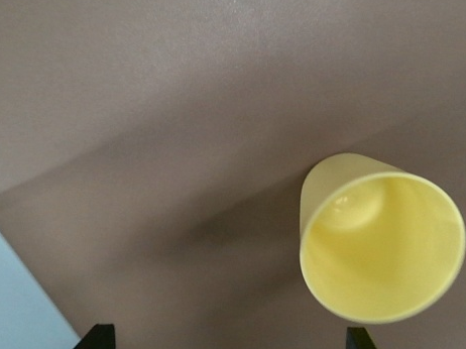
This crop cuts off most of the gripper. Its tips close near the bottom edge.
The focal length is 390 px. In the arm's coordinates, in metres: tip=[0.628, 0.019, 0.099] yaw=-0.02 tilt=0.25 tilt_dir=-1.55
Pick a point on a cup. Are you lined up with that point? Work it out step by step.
Cup: pixel (382, 231)
Spot straight below the gripper: (239, 225)
Error right in the image: about 0.091 m
Error up in the image: about 0.002 m
Image right, in the arm's axes = (cos(yaw), sin(yaw)) = (cos(-0.02), sin(-0.02)) = (1.000, -0.020)
Image up, in the arm's axes = (-sin(yaw), cos(yaw)) = (0.020, 1.000)
Move = error right * image right + error up * image up = 0.091 * (1.000, -0.020) + 0.002 * (0.020, 1.000) = (0.091, 0.000) m
Target = tip + move = (0.628, 0.019) + (0.091, 0.000) = (0.719, 0.019) m
Distance to move = sqrt(0.091^2 + 0.000^2) = 0.091 m
Lined up (within 0.02 m)? 0.091 >= 0.02, so no
